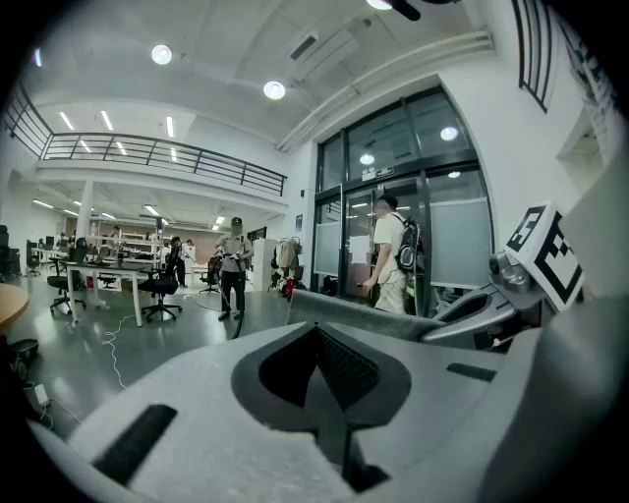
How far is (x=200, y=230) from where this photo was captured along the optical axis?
20.097 ft

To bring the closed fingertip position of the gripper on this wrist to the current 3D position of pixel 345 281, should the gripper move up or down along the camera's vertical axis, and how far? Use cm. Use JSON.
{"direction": "down", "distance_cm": 63.4}

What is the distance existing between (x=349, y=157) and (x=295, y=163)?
191.1 centimetres

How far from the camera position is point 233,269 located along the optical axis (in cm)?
237.2

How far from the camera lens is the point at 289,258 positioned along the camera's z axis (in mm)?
3490

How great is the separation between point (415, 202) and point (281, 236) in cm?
381.2

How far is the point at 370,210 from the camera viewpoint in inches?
111.33

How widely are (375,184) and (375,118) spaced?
200.3cm

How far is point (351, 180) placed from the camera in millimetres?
3364

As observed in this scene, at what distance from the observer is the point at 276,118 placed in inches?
143.41

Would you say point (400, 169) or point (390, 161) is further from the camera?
point (390, 161)

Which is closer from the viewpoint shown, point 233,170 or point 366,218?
point 366,218

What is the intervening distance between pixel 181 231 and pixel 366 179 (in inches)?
306.82

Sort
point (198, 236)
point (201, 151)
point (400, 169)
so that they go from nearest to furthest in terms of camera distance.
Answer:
point (400, 169), point (201, 151), point (198, 236)

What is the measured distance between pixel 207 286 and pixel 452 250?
20.626 ft

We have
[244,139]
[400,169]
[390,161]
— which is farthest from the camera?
[244,139]

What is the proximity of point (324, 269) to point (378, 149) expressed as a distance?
3126 mm

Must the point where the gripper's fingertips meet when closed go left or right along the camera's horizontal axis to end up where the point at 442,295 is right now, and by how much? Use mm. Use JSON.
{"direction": "right", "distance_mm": 1956}

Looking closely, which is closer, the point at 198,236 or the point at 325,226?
the point at 325,226

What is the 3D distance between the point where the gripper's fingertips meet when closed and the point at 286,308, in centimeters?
309.5

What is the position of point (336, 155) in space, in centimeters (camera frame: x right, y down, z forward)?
(62.4, -266.5, 374.5)

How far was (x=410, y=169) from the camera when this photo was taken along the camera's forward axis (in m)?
2.142

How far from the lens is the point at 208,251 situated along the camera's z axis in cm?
640.1

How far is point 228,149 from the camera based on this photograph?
354.3cm

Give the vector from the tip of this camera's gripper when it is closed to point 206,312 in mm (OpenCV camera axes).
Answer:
(-1895, 1051, 2051)

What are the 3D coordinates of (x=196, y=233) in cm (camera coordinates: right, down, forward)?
(-568.5, -81.3, 602.0)

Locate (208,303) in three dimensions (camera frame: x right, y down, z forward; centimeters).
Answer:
(-221.3, 111.3, 263.9)
